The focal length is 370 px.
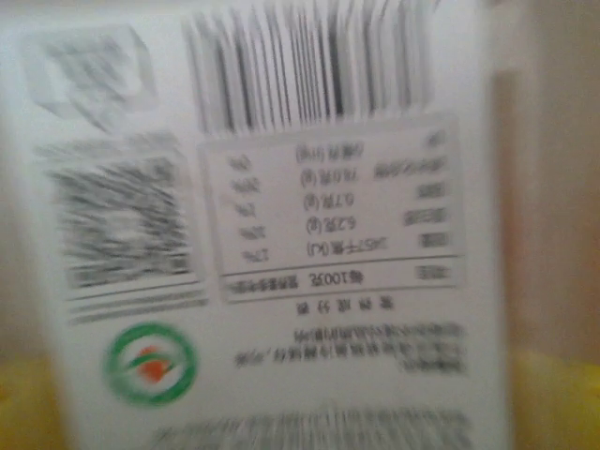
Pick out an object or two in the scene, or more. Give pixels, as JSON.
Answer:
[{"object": "blurred white-labelled bottle", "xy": [281, 234]}]

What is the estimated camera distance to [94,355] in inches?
2.71

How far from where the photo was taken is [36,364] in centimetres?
6.9

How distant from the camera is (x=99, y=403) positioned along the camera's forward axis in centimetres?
6.9

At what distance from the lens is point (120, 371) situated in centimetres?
6.9

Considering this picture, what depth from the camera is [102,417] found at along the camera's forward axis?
0.069 meters
